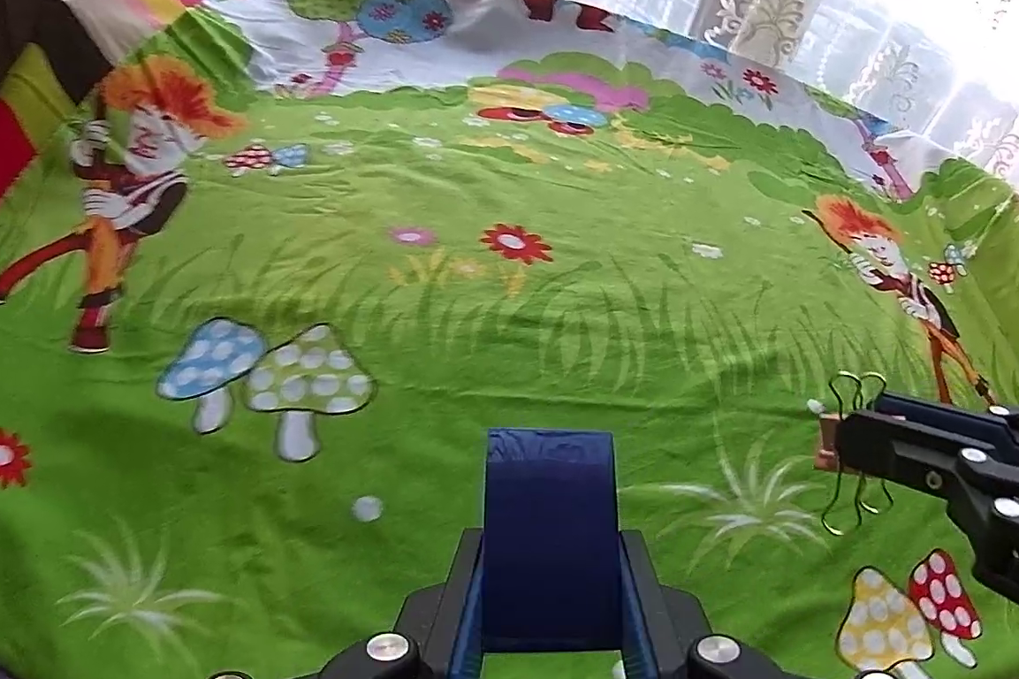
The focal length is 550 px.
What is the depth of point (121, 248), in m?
0.240
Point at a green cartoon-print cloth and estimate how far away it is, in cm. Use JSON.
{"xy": [201, 386], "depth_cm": 20.4}
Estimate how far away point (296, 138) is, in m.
0.329
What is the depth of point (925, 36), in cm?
47.0
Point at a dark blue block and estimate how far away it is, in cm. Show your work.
Pixel: (550, 483)
Endpoints: (551, 430), (551, 651)
Apparent span = 651 - 430 = 221 px
True span ≈ 4.7 cm
Distance from the camera = focal length * true span / apparent span = 550 * 4.7 / 221 = 11.7 cm
